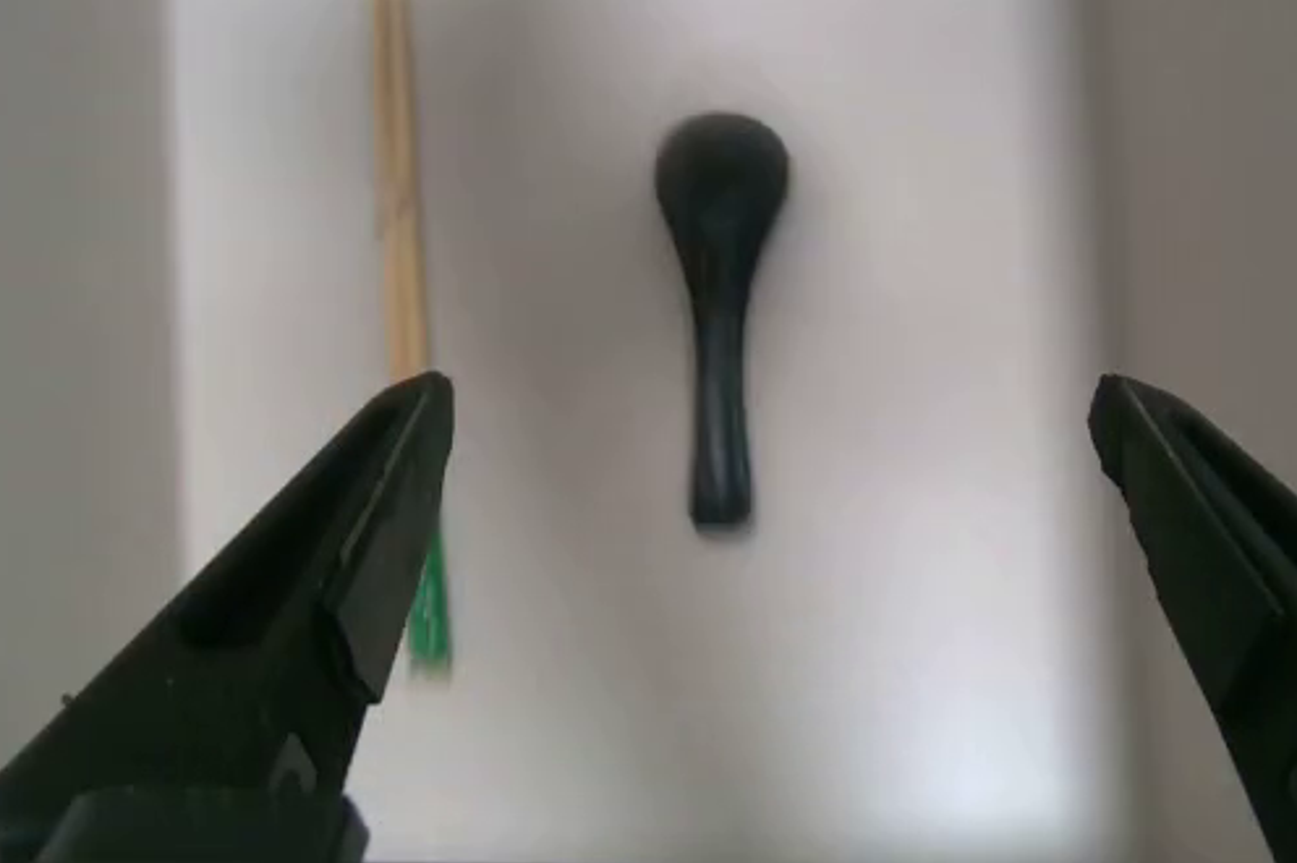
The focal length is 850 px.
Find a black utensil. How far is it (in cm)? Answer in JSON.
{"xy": [723, 166], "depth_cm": 27.2}
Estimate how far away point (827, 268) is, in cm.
30.0
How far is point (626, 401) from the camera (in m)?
0.30
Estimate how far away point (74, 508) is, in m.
0.24
